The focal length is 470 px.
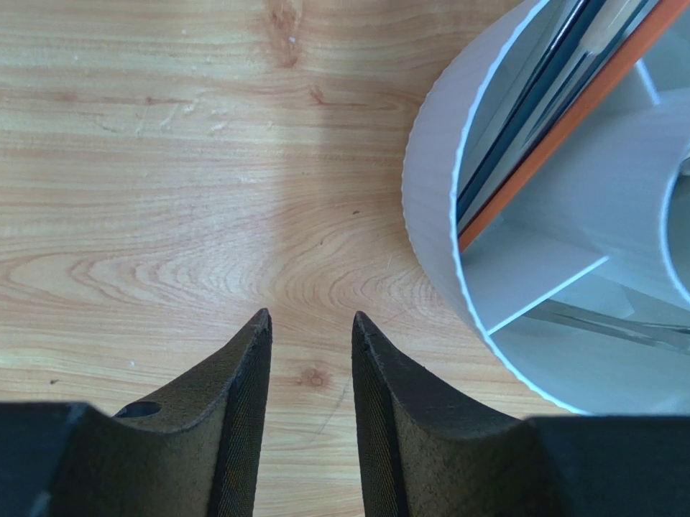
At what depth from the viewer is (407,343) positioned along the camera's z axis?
248 millimetres

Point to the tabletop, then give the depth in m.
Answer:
(64,162), 0.210 m

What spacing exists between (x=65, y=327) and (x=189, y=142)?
11.4cm

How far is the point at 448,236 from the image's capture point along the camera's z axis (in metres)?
0.138

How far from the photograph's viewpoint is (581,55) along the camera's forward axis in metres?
0.135

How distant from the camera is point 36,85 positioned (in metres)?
0.202

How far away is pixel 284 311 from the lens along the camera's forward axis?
0.777 ft

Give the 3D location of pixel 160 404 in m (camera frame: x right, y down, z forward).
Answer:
(-0.030, 0.024, 0.074)

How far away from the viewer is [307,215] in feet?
0.746

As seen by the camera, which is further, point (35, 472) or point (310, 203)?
point (310, 203)

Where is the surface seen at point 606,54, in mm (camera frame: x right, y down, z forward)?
(71, -56, 132)

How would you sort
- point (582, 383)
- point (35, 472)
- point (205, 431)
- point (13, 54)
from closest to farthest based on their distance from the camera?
point (35, 472)
point (205, 431)
point (582, 383)
point (13, 54)

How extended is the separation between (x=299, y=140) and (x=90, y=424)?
0.199 m

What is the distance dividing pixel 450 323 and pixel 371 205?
0.246 ft

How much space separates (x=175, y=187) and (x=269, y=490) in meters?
0.175

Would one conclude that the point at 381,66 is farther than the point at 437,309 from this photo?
No

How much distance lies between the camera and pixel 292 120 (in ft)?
0.711

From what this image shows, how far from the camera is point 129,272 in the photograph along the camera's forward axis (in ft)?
0.737
